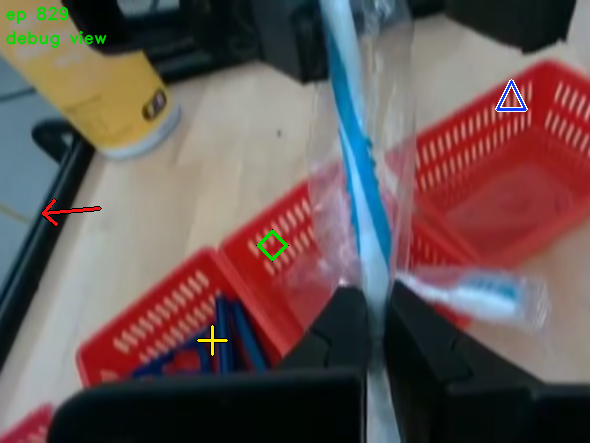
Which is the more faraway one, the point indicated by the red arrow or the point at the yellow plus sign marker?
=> the point indicated by the red arrow
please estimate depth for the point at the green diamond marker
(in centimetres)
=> 31.8 cm
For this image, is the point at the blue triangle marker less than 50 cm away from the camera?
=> yes
